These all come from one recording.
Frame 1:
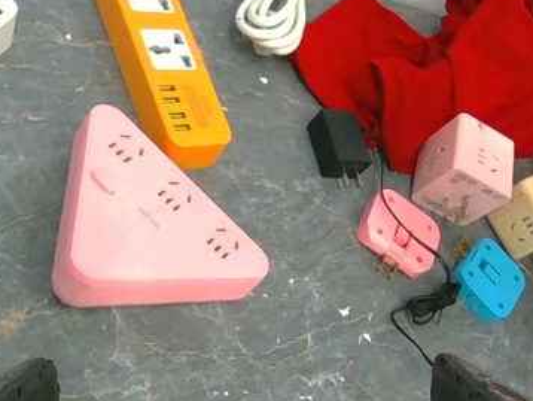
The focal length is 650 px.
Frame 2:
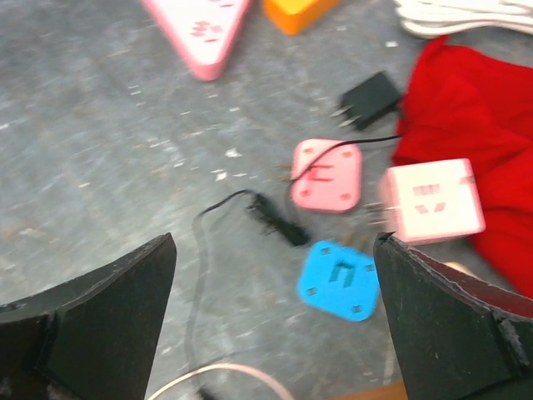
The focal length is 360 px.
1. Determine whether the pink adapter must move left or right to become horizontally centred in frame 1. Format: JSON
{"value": "right"}
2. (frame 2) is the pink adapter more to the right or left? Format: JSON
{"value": "right"}
